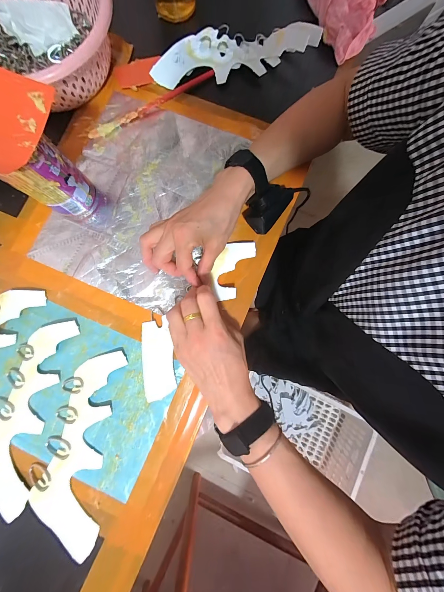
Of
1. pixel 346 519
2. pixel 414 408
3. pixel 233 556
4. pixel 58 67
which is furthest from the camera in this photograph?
pixel 233 556

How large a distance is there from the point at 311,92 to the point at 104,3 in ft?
0.949

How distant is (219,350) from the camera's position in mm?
257

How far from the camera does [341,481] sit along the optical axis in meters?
0.813

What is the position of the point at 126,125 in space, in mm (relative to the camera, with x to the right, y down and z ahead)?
(-145, -264, 340)

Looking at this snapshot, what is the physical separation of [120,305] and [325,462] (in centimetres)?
101.0

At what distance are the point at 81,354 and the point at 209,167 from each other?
31.5 cm

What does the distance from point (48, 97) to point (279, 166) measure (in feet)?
0.829

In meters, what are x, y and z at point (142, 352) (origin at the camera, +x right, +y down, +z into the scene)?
(-0.102, 0.069, 0.314)

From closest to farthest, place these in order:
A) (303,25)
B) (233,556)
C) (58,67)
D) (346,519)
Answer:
(346,519) < (58,67) < (303,25) < (233,556)

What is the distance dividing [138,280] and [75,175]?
15.0 centimetres

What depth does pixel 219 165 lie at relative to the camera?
0.342 m

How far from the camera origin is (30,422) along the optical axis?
0.306 meters

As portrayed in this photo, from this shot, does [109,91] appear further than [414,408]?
Yes

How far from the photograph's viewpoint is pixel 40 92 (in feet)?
0.691

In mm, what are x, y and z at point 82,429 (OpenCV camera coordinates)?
(-168, 158, 305)

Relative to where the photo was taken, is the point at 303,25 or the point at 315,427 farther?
the point at 315,427

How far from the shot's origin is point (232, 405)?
26.2 cm

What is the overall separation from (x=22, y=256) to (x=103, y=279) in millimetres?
119

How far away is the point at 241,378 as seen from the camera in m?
0.268

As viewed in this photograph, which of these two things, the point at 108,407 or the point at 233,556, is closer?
the point at 108,407

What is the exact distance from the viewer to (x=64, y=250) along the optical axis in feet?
1.075

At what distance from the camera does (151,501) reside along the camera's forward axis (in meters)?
0.295
